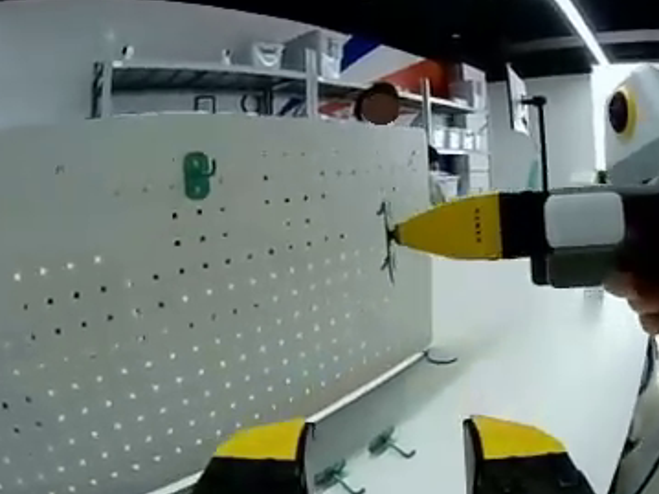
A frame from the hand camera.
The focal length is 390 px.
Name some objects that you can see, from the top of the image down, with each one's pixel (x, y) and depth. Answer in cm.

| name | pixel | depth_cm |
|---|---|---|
| metal storage shelf | [127, 78] | 185.5 |
| green plastic hook | [199, 168] | 32.3 |
| green plastic hook | [386, 441] | 40.4 |

